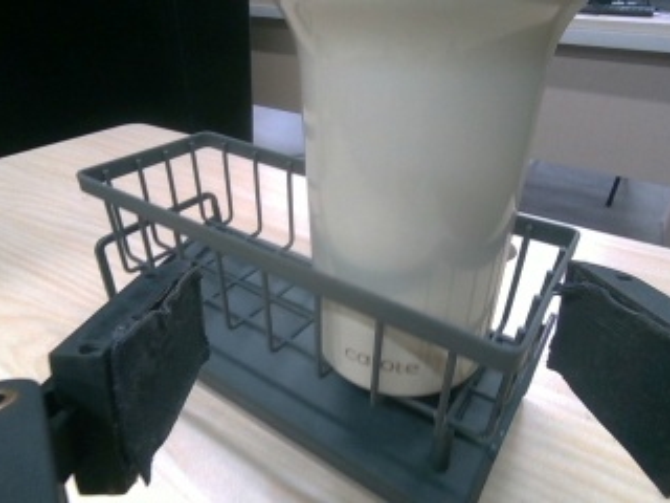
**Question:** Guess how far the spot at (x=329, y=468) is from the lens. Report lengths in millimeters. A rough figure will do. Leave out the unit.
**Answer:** 208

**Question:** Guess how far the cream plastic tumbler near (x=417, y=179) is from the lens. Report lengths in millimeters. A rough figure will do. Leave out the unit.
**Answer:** 132

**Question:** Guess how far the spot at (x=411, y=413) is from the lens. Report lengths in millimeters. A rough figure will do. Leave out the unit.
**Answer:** 207

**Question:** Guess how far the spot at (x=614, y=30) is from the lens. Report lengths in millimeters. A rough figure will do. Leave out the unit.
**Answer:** 1210

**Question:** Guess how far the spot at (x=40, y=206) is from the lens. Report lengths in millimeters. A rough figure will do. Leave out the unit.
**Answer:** 422

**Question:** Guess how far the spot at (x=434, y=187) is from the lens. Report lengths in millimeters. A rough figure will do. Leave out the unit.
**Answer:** 134

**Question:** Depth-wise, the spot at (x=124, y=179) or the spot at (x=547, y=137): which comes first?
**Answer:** spot at (x=124, y=179)

